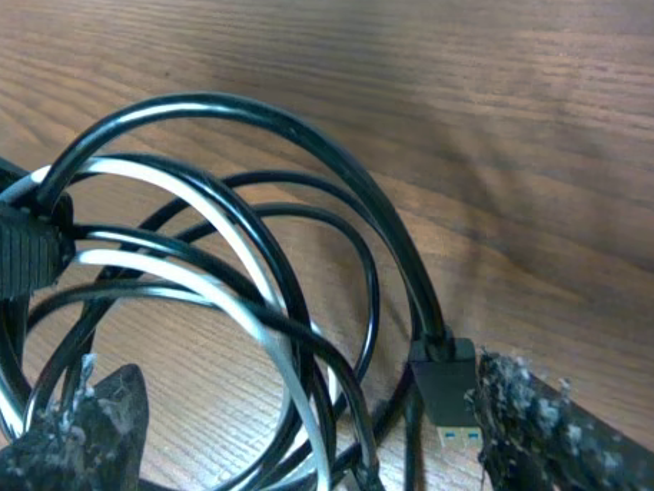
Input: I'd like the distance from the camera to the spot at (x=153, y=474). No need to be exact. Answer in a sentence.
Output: I'd say 24 cm.
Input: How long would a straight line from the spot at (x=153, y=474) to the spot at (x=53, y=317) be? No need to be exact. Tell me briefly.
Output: 13 cm or so.
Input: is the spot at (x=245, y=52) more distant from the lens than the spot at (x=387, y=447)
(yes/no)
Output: yes
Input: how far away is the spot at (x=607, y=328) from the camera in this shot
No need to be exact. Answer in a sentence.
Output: It's roughly 19 cm from the lens.
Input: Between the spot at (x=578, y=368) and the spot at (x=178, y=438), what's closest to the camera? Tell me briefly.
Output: Should be the spot at (x=578, y=368).
